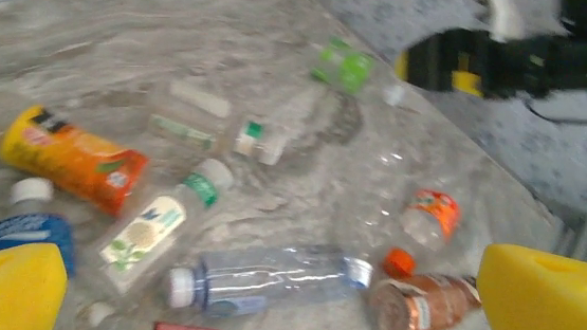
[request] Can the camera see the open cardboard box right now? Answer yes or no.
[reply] No
